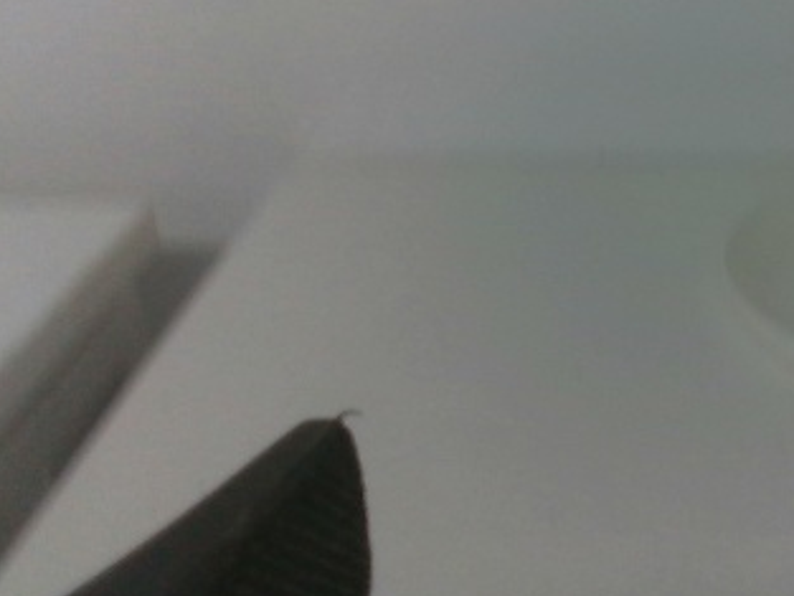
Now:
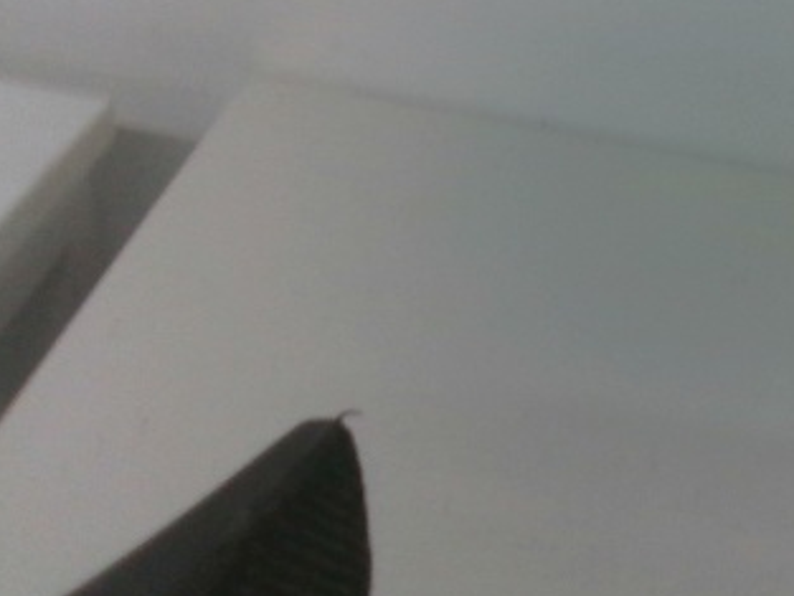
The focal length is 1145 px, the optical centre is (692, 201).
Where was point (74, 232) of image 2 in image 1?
[127, 333]
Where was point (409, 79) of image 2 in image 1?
[456, 130]
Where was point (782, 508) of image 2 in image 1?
out of view
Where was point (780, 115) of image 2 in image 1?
out of view
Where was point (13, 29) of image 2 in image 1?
[50, 151]
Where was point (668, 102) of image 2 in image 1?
[729, 104]
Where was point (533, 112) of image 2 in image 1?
[590, 142]
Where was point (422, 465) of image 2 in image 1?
[518, 484]
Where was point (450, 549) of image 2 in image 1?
[562, 565]
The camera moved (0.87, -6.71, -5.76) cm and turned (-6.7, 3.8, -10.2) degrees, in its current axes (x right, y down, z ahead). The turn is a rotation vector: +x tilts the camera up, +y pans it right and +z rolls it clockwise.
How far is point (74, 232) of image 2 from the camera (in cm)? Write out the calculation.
Match in image 1: (127, 333)
Lens distortion: small
Corrected for the turn = (127, 333) rotated by (6.7, -3.8, 10.2) degrees = (27, 89)
Disparity in y = 89 - 232 = -143 px
Pixels from centre = 89 - 201 = -112 px
Depth = (focal length * move down - pixels from centre * move ahead) / disparity = (1145 * (-6.71) - (-112) * (-5.76)) / (-143) = (-7682.95 - 645.12) / (-143) = -8328.07 / (-143) = 58.2 cm
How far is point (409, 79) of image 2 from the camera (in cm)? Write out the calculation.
Match in image 1: (456, 130)
Lens distortion: small
Corrected for the turn = (456, 130) rotated by (6.7, -3.8, 10.2) degrees = (400, -57)
Disparity in y = -57 - 79 = -136 px
Pixels from centre = -57 - 201 = -258 px
Depth = (focal length * move down - pixels from centre * move ahead) / disparity = (1145 * (-6.71) - (-258) * (-5.76)) / (-136) = (-7682.95 - 1486.08) / (-136) = -9169.03 / (-136) = 67.4 cm
